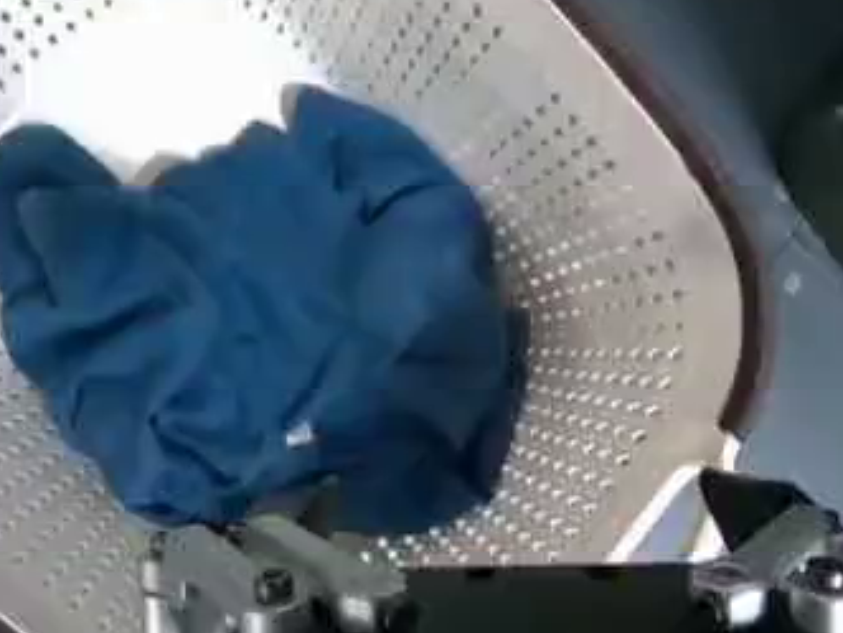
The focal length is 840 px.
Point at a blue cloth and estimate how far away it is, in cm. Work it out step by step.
Pixel: (250, 319)
Endpoints: (13, 358), (501, 290)
Span in the image = √((501 − 13)² + (358 − 290)²) = 493 px
True span ≈ 20.6 cm
Distance from the camera = focal length × true span / span in the image = 840 × 20.6 / 493 = 35.1 cm
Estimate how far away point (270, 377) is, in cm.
36.0
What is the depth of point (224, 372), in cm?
35.6
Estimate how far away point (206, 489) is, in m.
0.35
